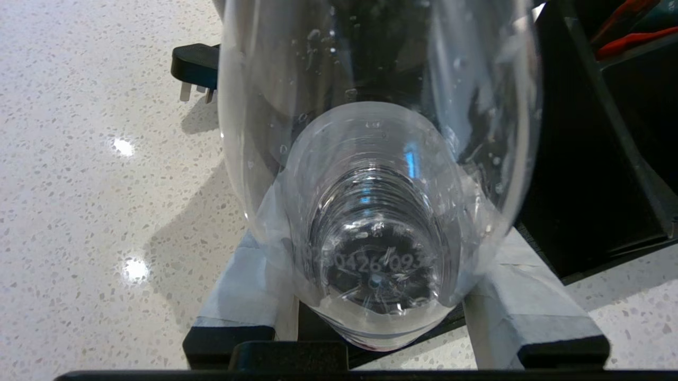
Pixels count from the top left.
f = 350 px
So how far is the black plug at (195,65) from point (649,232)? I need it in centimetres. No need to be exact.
Roughly 27 centimetres in a straight line.

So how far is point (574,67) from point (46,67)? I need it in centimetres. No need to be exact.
Roughly 40 centimetres in a straight line.

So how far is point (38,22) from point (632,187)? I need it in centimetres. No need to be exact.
Roughly 48 centimetres in a straight line.

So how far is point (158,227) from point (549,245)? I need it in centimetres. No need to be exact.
Roughly 26 centimetres in a straight line.

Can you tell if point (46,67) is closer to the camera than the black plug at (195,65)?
No

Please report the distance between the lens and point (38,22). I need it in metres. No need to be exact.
Point (38,22) sits about 0.32 metres away.

